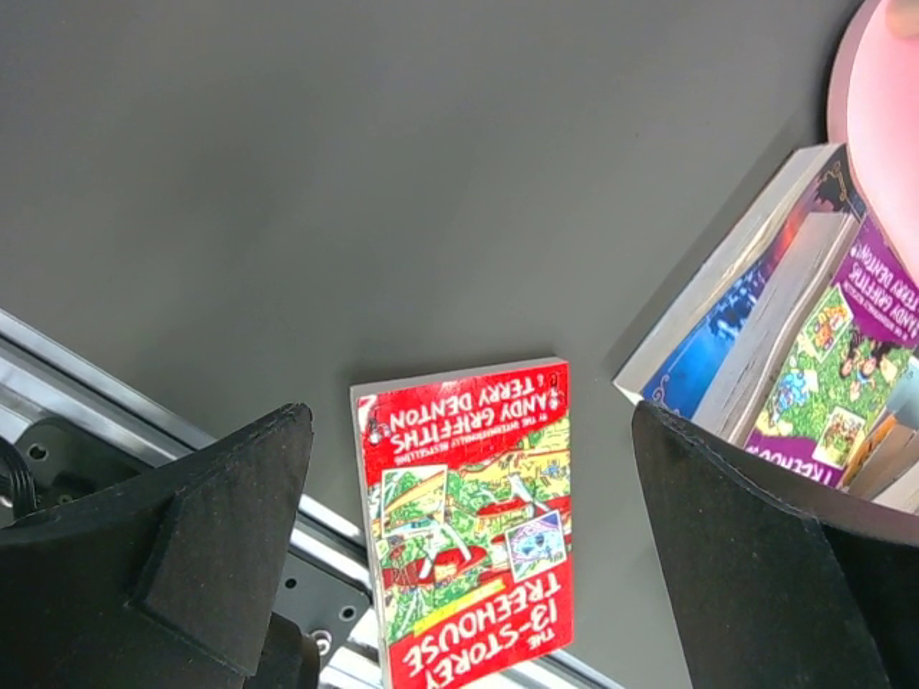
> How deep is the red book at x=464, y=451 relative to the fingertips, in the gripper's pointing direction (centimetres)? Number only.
7.9
